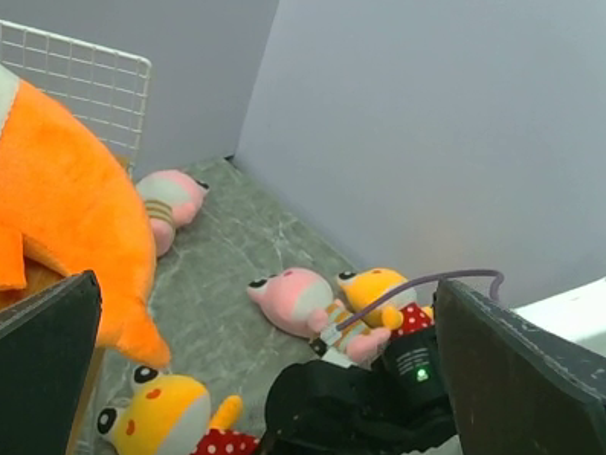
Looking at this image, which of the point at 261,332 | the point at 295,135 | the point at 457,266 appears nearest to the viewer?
the point at 261,332

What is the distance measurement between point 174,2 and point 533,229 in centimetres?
62.6

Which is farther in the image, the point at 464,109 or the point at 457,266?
the point at 457,266

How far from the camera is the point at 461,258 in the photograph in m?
0.965

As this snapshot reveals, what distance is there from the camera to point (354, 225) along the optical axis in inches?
42.82

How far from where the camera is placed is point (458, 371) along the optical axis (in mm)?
129

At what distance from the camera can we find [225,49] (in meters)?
1.020

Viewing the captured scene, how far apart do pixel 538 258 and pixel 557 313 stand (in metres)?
0.441

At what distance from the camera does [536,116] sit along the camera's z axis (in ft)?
2.698

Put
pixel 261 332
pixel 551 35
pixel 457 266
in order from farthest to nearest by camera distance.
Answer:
pixel 457 266 → pixel 261 332 → pixel 551 35

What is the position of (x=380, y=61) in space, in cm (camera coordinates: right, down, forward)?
(12.4, -26.5, 95.3)

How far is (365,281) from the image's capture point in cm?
91.0

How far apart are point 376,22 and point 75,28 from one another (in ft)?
1.473

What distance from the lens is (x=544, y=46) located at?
0.789 meters

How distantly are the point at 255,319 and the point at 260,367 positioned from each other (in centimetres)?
8.6

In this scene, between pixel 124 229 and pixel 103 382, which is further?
pixel 103 382

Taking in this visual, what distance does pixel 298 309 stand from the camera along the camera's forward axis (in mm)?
823

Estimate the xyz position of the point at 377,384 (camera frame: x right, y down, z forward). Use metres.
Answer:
(0.062, 0.130, 0.498)

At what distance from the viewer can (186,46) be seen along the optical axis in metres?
0.952

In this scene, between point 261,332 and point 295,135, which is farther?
point 295,135

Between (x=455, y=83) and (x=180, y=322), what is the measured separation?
528mm

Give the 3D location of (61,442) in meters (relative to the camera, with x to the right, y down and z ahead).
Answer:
(-0.051, 0.045, 0.125)

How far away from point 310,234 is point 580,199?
45.5 cm
